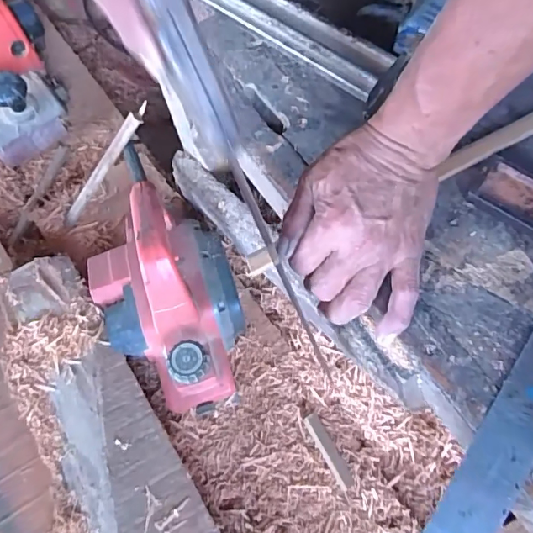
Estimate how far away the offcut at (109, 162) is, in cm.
57.5
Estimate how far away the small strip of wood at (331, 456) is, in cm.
50.4
